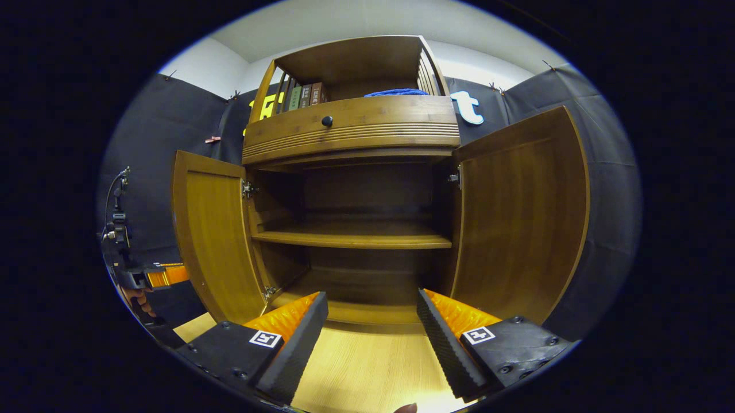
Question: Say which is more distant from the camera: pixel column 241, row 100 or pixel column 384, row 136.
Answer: It's pixel column 241, row 100.

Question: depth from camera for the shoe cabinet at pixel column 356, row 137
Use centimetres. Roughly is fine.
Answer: Roughly 35 centimeters.

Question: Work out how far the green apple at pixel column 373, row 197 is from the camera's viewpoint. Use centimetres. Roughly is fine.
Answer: I can't spot any green apple.

